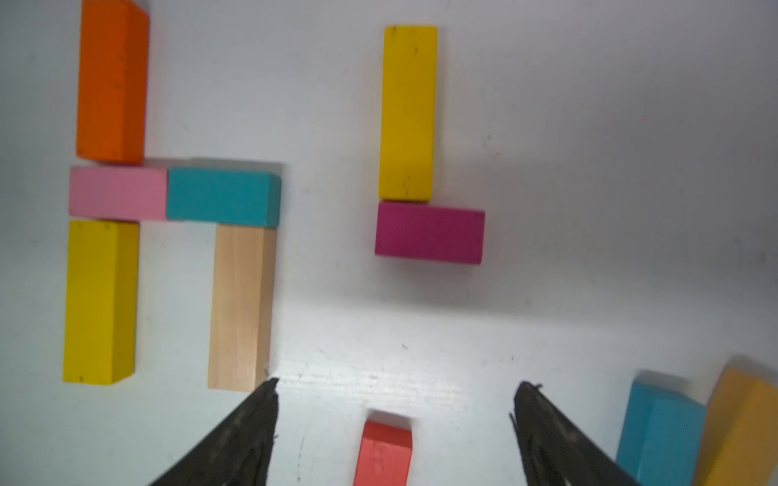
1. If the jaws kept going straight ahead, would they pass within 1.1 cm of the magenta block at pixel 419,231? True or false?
false
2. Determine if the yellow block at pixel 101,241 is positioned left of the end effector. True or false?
true
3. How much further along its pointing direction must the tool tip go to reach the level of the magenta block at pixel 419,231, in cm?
Approx. 7.7 cm.
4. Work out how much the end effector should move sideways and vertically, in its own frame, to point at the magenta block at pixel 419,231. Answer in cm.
It's 1.2 cm right and 2.4 cm up.
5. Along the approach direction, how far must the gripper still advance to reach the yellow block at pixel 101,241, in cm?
Around 8.2 cm to go.
